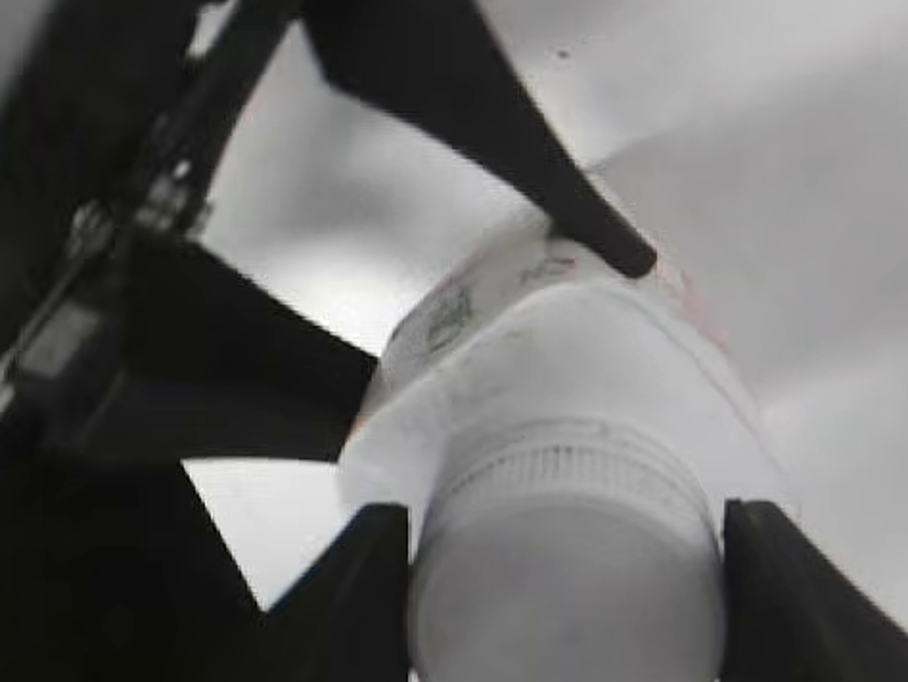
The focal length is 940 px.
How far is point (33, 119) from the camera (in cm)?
9.5
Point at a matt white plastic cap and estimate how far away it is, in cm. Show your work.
Pixel: (567, 602)
Edges: (412, 591), (721, 591)
Size in pixels = 721 - 412 = 309 px
Real size: about 3.5 cm
Distance = focal length * real size / size in pixels = 940 * 3.5 / 309 = 10.6 cm
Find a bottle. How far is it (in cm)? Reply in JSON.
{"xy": [560, 420], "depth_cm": 12.2}
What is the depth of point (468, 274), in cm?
16.0
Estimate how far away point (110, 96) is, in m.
0.101
